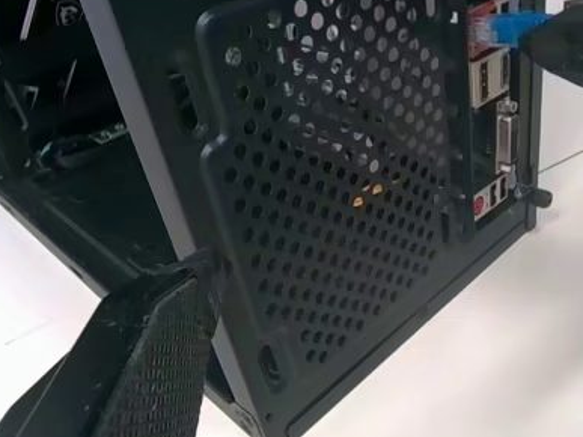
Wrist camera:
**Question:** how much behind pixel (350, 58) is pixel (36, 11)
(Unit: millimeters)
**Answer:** approximately 261 millimeters

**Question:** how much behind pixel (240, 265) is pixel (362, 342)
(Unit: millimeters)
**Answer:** approximately 56 millimeters

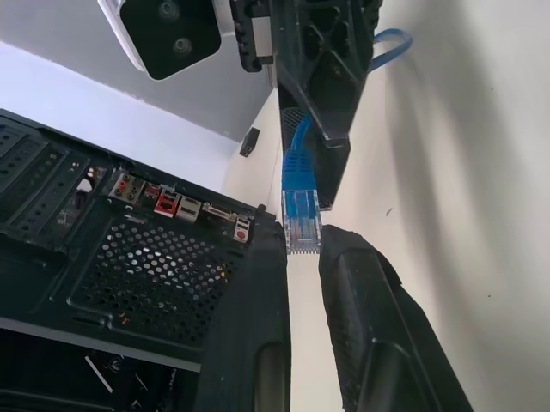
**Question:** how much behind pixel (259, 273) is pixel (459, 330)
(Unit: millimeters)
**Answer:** approximately 60 millimeters

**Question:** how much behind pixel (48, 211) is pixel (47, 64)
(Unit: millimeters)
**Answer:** approximately 519 millimeters

